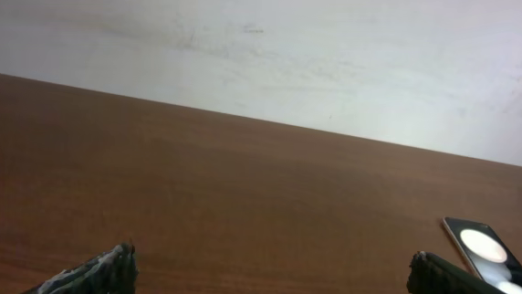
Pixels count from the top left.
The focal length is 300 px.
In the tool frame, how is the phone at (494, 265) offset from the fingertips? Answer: 27.0 centimetres right / 20.6 centimetres down / 20.2 centimetres forward.
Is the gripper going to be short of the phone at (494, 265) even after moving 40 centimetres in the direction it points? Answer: No.
